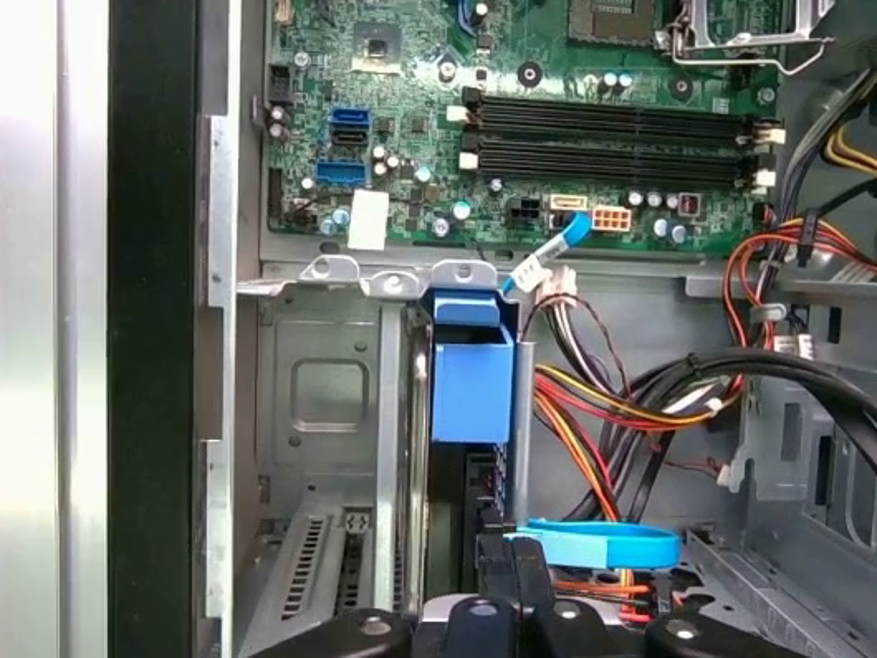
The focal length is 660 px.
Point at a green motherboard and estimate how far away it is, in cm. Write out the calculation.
Location: (417, 14)
Opposite edges: (269, 67), (777, 83)
Apparent size = √((777 - 269)² + (83 - 67)²) = 508 px
Real size ≈ 24.1 cm
Depth = focal length × real size / apparent size = 660 × 24.1 / 508 = 31.3 cm
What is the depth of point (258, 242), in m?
0.296
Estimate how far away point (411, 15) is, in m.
0.299
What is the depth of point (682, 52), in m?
0.311
